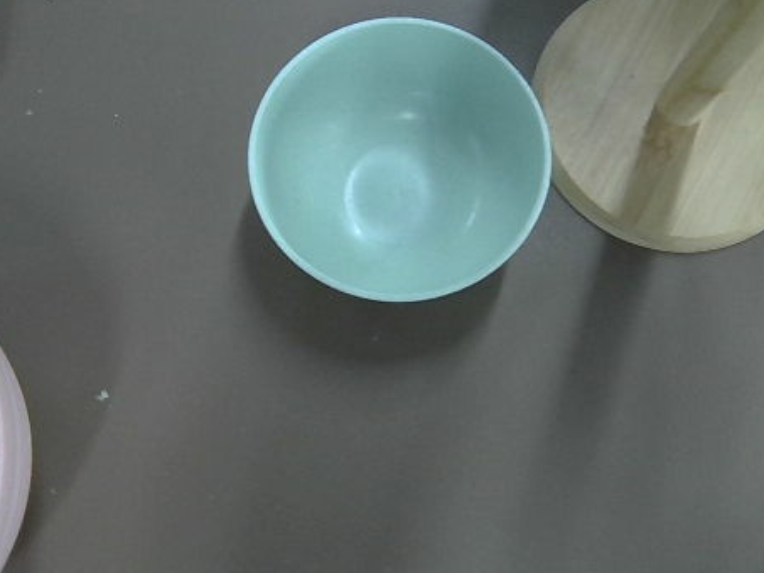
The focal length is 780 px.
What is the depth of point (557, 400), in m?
0.378
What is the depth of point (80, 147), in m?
0.409
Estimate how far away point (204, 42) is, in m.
0.422
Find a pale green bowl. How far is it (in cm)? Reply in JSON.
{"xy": [400, 157], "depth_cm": 39.4}
